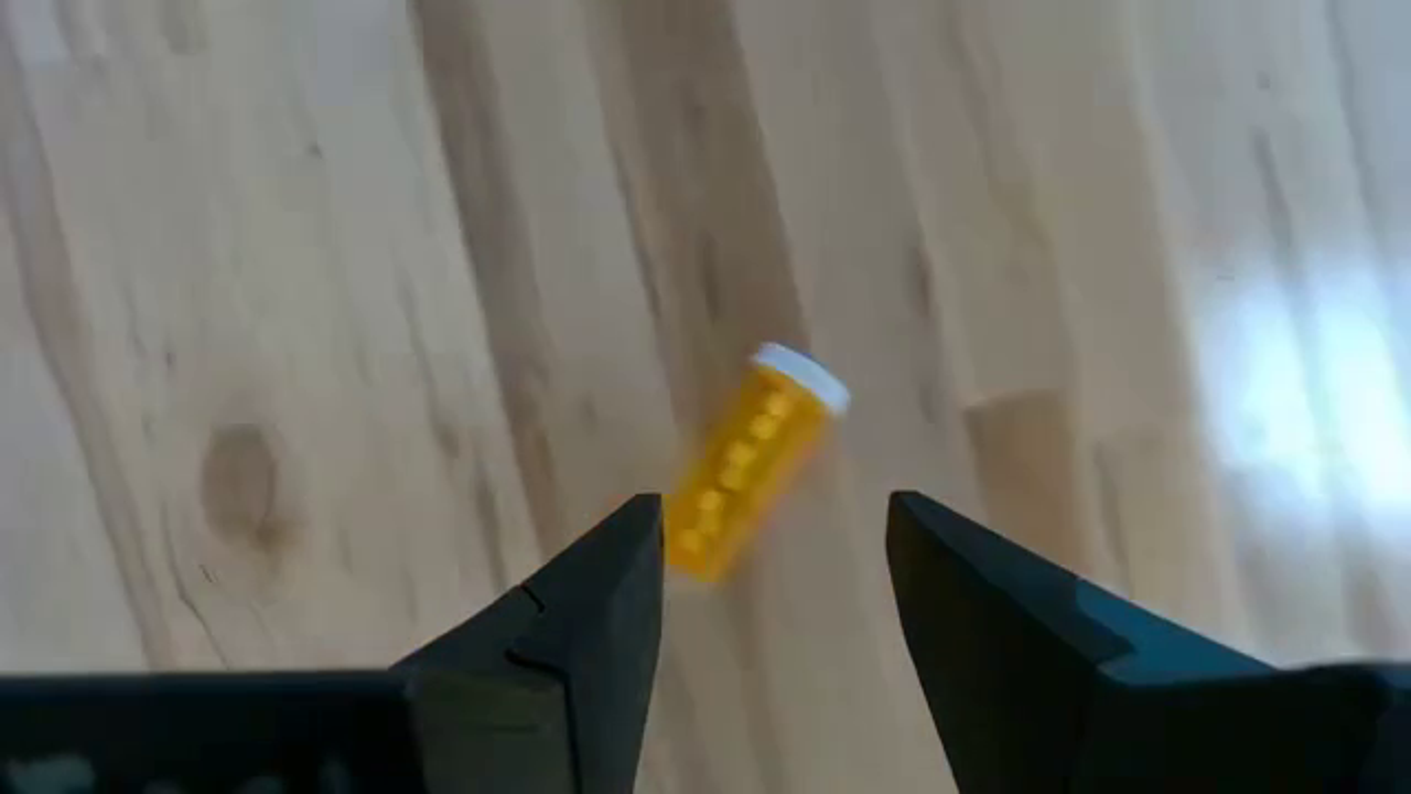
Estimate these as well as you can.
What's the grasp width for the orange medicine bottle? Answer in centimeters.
Around 2.5 cm across.
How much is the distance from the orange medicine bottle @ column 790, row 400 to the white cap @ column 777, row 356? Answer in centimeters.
Roughly 1.2 cm.
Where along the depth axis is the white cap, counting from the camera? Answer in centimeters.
It's 18.8 cm away.
